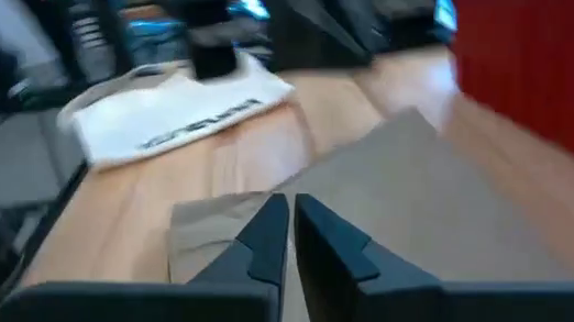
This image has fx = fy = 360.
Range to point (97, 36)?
60.1 cm
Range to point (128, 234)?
34.3 cm
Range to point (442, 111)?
47.3 cm
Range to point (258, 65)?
62.0 cm
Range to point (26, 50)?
62.5 cm
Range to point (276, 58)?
24.2 cm
